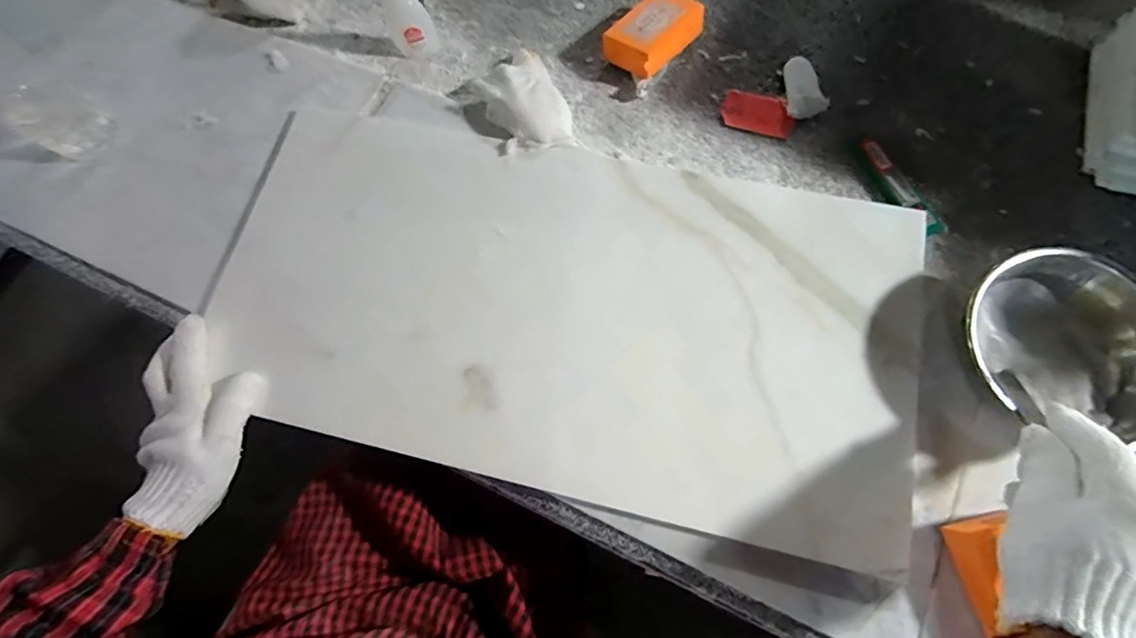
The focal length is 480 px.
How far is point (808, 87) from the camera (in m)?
0.485
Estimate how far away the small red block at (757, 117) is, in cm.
49.0
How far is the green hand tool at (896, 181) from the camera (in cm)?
44.8
